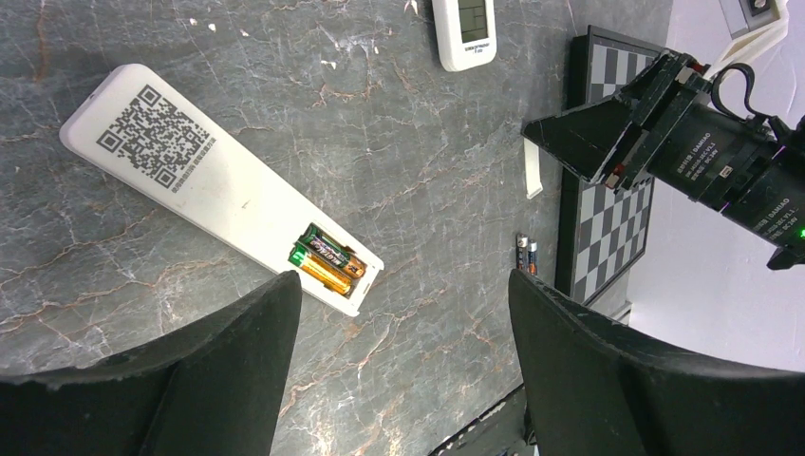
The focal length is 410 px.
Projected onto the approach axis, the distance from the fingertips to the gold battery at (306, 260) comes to 33 mm.
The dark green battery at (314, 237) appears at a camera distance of 197 mm.
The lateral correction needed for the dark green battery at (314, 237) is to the left.
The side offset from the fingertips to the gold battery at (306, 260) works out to 47 mm left.
